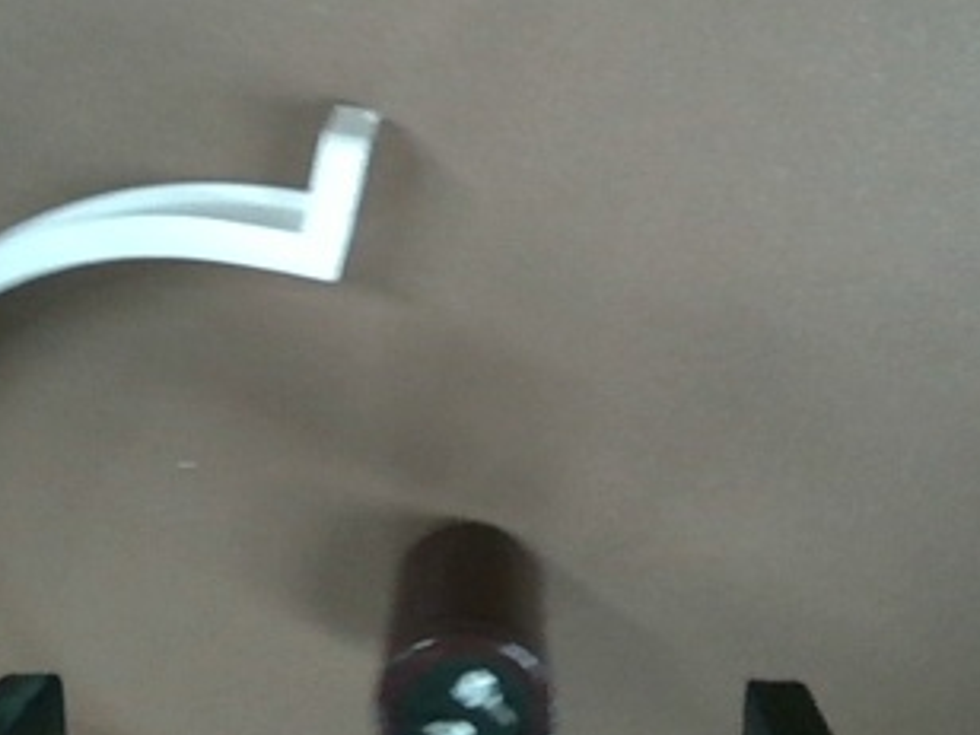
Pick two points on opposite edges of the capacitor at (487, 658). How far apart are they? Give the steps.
Physical size ~ 2.6 cm
Opposite edges: (386, 658), (545, 658)
Apparent size = 545 - 386 = 159 px
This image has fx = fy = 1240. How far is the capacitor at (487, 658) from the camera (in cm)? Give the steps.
Depth = focal length * physical size / apparent size = 1240 * 2.6 / 159 = 20.3 cm
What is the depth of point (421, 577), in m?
0.225
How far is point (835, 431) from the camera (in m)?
0.235
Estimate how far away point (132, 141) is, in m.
0.225
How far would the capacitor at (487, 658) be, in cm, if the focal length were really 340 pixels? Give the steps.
Depth = focal length * physical size / apparent size = 340 * 2.6 / 159 = 5.6 cm
